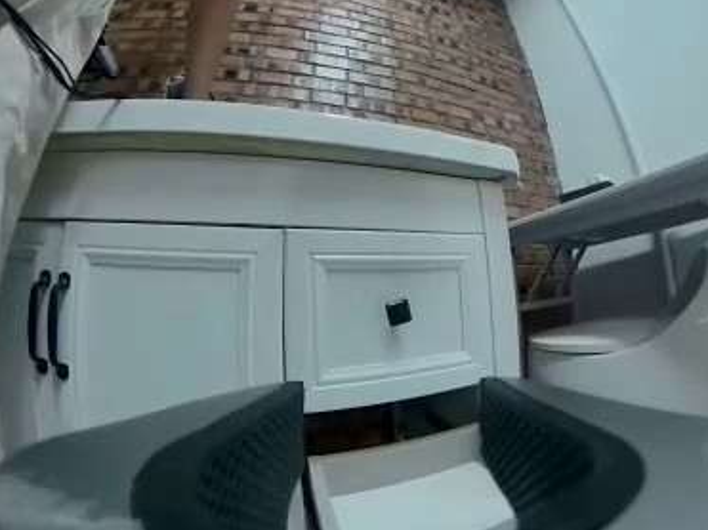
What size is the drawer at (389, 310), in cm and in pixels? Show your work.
Actual span ≈ 21.2 cm
Edge pixels: (389, 233), (389, 401)
Apparent span = 401 - 233 = 168 px
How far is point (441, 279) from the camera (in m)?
0.39
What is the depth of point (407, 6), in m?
1.13
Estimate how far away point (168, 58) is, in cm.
76.1
